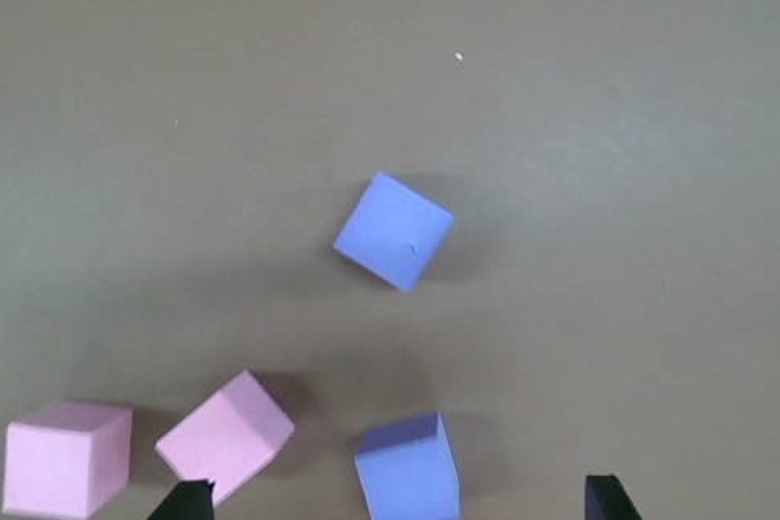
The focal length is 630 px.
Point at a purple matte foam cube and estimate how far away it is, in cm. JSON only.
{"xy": [67, 458], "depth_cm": 43.9}
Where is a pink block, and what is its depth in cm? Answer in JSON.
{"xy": [236, 429], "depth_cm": 43.4}
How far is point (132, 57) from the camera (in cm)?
47.6
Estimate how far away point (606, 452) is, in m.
0.49
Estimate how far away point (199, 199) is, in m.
0.48
